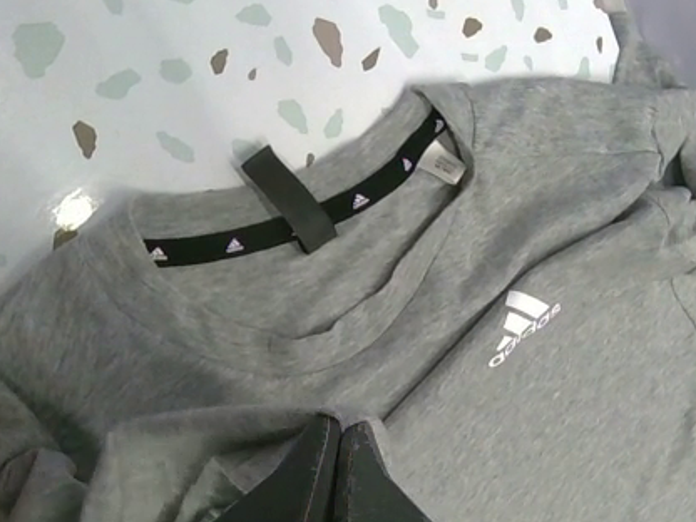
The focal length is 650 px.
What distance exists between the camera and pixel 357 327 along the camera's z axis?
12.40 inches

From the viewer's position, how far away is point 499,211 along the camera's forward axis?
353 millimetres

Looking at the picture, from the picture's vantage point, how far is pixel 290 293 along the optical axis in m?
0.29

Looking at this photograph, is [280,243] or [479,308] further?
[479,308]

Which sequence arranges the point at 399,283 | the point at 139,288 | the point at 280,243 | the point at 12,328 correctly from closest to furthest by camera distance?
the point at 12,328 < the point at 139,288 < the point at 280,243 < the point at 399,283

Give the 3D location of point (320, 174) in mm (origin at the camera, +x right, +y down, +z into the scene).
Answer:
(-12, -37, 293)

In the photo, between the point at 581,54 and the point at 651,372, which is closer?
the point at 581,54

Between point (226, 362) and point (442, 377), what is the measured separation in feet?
0.38

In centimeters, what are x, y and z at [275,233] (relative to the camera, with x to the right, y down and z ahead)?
(-3.1, -1.1, 28.5)

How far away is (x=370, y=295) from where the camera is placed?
317mm

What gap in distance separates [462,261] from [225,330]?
13.2cm

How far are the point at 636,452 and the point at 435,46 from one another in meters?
0.32

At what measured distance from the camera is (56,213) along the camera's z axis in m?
0.24

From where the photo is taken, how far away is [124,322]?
0.26 meters

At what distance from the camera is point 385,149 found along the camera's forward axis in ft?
1.01

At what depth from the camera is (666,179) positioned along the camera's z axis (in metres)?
0.38

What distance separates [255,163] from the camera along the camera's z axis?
27.2 cm

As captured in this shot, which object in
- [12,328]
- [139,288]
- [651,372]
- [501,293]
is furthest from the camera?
[651,372]

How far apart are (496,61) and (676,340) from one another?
0.838ft

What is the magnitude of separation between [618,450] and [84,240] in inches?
14.81

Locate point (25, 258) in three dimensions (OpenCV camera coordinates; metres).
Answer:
(-0.116, -0.001, 0.240)

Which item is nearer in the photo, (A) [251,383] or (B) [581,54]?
(A) [251,383]

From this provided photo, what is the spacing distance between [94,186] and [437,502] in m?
0.24
